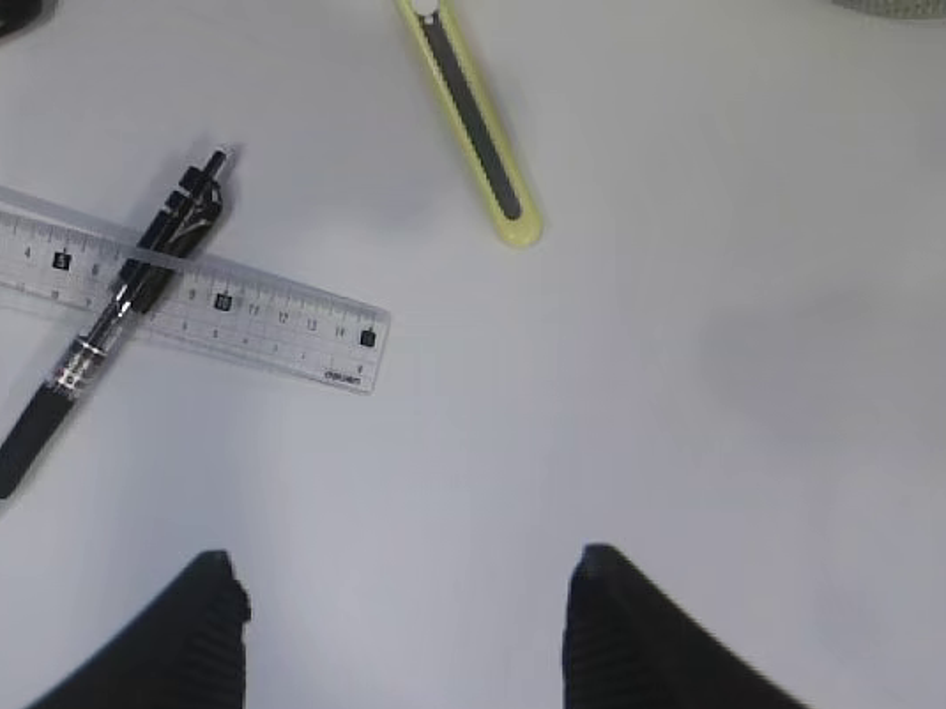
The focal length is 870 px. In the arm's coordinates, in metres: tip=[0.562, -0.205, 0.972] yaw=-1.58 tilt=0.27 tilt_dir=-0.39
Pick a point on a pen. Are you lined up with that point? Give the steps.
Pen: at (186, 220)
Going straight down, the gripper lands at: (337, 372)
Offset right in the picture ~ -0.047 m
Offset up in the picture ~ 0.052 m
Picture right, in the arm's axes = (cos(yaw), sin(yaw)) = (cos(-1.58), sin(-1.58)) = (-0.009, -1.000)
Picture up, in the arm's axes = (-sin(yaw), cos(yaw)) = (1.000, -0.009)
Move = offset right * picture right + offset up * picture up = -0.047 * (-0.009, -1.000) + 0.052 * (1.000, -0.009) = (0.052, 0.047) m
Target = tip + move = (0.562, -0.205) + (0.052, 0.047) = (0.614, -0.158) m
Length of the move = sqrt(0.052**2 + 0.047**2) = 0.070 m
Lined up (within 0.02 m)? 0.070 >= 0.02, so no
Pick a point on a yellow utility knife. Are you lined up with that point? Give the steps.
Yellow utility knife: at (478, 110)
Going straight down, the gripper lands at: (337, 372)
Offset right in the picture ~ 0.049 m
Offset up in the picture ~ 0.087 m
Picture right, in the arm's axes = (cos(yaw), sin(yaw)) = (cos(-1.58), sin(-1.58)) = (-0.009, -1.000)
Picture up, in the arm's axes = (-sin(yaw), cos(yaw)) = (1.000, -0.009)
Move = offset right * picture right + offset up * picture up = 0.049 * (-0.009, -1.000) + 0.087 * (1.000, -0.009) = (0.087, -0.050) m
Target = tip + move = (0.562, -0.205) + (0.087, -0.050) = (0.649, -0.255) m
Length of the move = sqrt(0.087**2 + (-0.050)**2) = 0.100 m
Lined up (within 0.02 m)? 0.100 >= 0.02, so no
